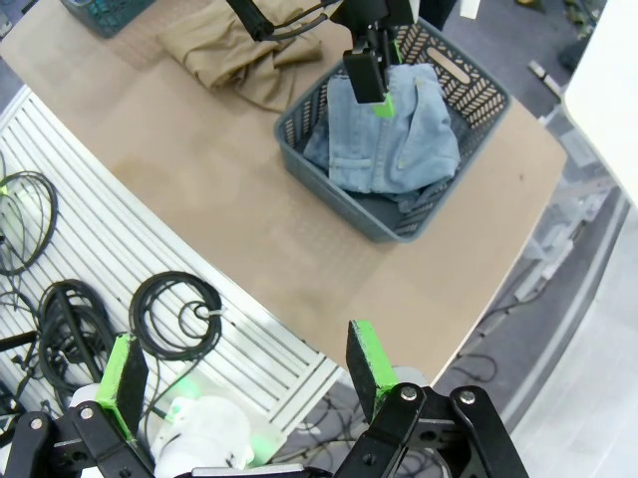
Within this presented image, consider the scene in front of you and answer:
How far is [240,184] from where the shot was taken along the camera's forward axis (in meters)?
0.551

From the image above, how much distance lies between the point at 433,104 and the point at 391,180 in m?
0.125

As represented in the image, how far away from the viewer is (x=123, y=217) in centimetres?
66.5

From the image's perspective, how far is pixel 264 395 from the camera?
0.655m

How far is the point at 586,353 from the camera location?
1.241 metres

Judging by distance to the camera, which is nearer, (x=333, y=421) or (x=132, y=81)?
(x=132, y=81)

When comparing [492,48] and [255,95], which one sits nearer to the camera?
[255,95]

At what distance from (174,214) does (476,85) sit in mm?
527

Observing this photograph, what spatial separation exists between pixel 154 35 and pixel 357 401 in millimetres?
1436

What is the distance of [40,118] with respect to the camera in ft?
2.192

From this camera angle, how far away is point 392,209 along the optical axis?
56.3 centimetres

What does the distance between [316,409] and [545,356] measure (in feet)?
3.726

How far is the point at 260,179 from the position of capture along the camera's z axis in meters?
0.554

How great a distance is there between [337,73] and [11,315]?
0.875m

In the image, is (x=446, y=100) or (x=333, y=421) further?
(x=333, y=421)

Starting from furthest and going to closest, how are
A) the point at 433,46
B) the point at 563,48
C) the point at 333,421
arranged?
the point at 563,48, the point at 333,421, the point at 433,46

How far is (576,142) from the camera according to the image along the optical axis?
1.415 metres

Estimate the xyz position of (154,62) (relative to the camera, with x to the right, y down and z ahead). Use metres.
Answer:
(-0.307, -0.345, 0.558)

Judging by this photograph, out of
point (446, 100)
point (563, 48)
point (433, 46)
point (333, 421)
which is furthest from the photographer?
point (563, 48)

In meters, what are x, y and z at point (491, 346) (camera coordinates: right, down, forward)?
(0.806, 0.459, 1.507)

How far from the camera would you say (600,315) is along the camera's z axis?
1.303m

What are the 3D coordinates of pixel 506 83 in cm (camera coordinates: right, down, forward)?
(99.5, -87.4, 158.8)

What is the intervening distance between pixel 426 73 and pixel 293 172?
9.77 inches
